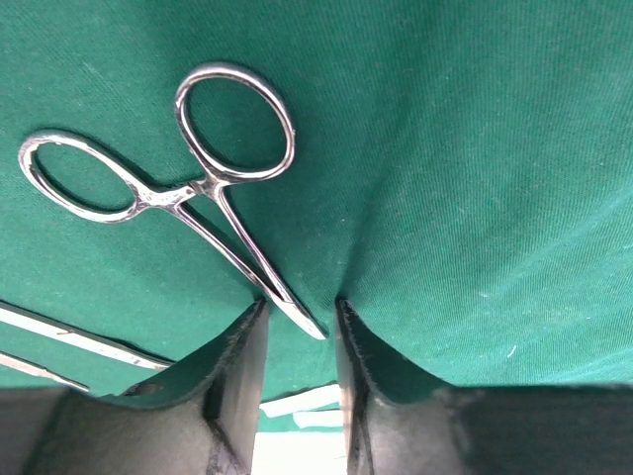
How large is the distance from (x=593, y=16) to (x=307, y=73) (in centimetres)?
5.0

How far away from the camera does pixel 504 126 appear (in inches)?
3.25

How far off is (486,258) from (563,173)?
0.036 meters

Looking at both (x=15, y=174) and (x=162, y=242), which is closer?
(x=15, y=174)

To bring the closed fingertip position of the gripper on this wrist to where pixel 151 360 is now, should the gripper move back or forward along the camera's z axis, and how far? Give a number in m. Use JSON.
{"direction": "forward", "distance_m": 0.032}

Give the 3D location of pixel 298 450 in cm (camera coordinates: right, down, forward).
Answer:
(-2.6, 22.1, 40.4)

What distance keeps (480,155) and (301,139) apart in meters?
0.041

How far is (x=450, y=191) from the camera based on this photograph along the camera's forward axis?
98 millimetres

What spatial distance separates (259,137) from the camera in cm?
8.4

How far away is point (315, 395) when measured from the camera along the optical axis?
8.89 inches

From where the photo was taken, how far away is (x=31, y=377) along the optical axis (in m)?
0.203

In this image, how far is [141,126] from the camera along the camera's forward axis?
0.081 m

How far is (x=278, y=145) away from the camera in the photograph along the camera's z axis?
0.085 m

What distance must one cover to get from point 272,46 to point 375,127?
2.7 centimetres

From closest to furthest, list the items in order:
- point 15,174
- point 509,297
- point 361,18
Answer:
point 361,18, point 15,174, point 509,297

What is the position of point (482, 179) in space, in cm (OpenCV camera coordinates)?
(3.9, -1.5, 9.5)

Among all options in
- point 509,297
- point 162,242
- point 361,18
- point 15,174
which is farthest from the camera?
point 509,297

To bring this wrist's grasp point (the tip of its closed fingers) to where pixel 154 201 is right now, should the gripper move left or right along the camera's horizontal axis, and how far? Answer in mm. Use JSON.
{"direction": "left", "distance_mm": 35}

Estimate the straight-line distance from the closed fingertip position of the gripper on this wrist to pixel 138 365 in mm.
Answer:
96

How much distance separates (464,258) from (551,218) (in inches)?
1.07

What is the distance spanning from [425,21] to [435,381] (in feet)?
0.214

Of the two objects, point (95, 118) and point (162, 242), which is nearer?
point (95, 118)

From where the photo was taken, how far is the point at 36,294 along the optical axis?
0.136m

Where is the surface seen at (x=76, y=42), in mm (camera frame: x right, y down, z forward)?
(-43, -35, 67)

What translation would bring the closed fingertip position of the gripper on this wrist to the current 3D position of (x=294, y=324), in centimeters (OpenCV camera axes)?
(-0.3, 0.9, 0.8)

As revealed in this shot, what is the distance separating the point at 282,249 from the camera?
0.382ft

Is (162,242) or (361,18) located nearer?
(361,18)
